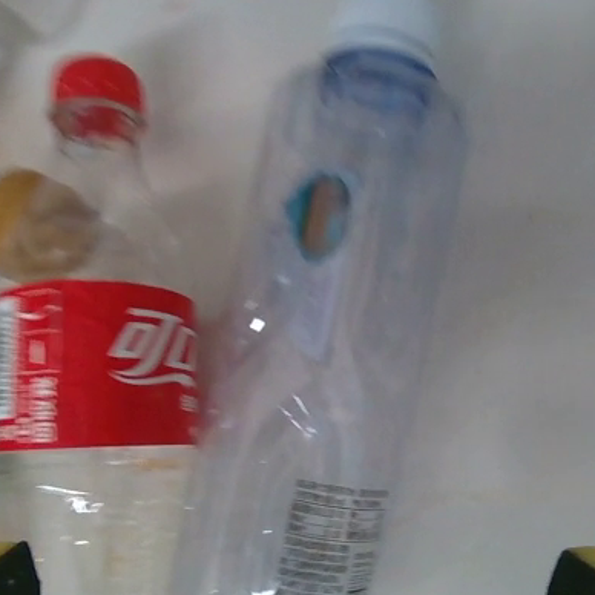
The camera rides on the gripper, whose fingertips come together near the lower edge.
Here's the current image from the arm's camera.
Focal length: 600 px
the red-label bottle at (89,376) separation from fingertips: 8.8 cm
